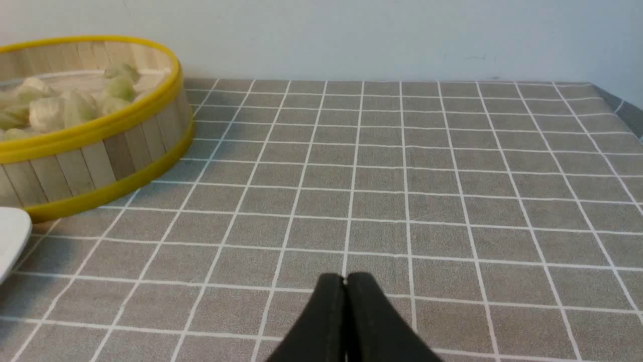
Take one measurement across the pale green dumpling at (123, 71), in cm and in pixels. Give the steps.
Real size ≈ 4.2 cm
Edges: (105, 68), (139, 74)
Apparent size = sqrt((139 - 105)^2 + (74 - 68)^2) = 35 px
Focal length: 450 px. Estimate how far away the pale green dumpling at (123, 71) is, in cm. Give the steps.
Distance = focal length * real size / apparent size = 450 * 4.2 / 35 = 54.0 cm
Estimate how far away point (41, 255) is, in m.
0.350
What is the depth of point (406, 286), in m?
0.317
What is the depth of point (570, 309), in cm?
29.9
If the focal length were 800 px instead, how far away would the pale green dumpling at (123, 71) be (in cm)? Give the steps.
Distance = focal length * real size / apparent size = 800 * 4.2 / 35 = 96.0 cm
